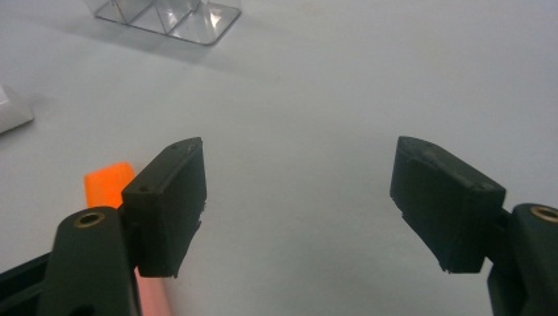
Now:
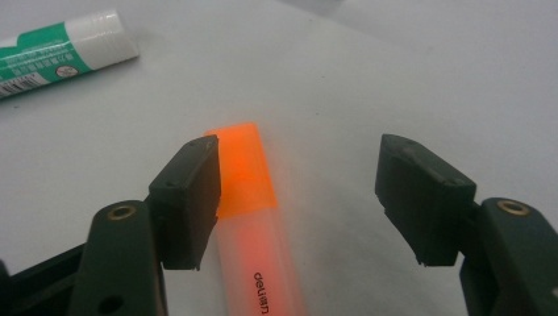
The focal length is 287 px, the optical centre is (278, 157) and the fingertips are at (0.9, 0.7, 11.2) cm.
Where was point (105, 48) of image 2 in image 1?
out of view
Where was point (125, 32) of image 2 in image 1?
[12, 102]
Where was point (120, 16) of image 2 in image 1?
[6, 89]
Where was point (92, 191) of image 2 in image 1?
out of view
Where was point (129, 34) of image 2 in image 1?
[19, 103]
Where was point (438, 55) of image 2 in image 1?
[285, 82]
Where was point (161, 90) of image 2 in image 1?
[55, 146]
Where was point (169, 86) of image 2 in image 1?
[62, 141]
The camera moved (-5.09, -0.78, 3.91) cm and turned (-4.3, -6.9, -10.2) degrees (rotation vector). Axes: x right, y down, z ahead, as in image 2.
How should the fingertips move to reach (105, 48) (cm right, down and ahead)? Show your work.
In image 1: out of view, so can't triangulate
Depth ≈ 14.8 cm
Right of the camera = (x - centre x) · depth / focal length = (105 - 278) · 14.8 / 287 = -8.9 cm
Down from the camera = (y - centre y) · depth / focal length = (48 - 157) · 14.8 / 287 = -5.6 cm
Offset = (right, down, depth) - fingertips = (-8.9, -5.6, 14.8) - (0.9, 0.7, 11.2) = (-9.8, -6.3, 3.6) cm
Would the fingertips close on that exact spot? no
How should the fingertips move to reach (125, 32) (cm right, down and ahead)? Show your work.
In image 1: (12, 102)
Lens distortion: small
Corrected for the turn = (12, 102) rotated by (4.3, 6.9, 10.2) degrees = (79, 45)
Disparity in x = 79 - 125 = -46 px
Pixels from centre = 79 - 278 = -199 px
Depth = (focal length · move right - pixels from centre · move ahead) / disparity = (287 · (-5.09) - (-199) · 3.91) / (-46) = (-1460.83 - (-778.09)) / (-46) = -682.74 / (-46) = 14.8 cm
Right of the camera = (x - centre x) · depth / focal length = (125 - 278) · 14.8 / 287 = -7.9 cm
Down from the camera = (y - centre y) · depth / focal length = (32 - 157) · 14.8 / 287 = -6.4 cm
Offset = (right, down, depth) - fingertips = (-7.9, -6.4, 14.8) - (0.9, 0.7, 11.2) = (-8.8, -7.1, 3.6) cm
Would the fingertips close on that exact spot? no
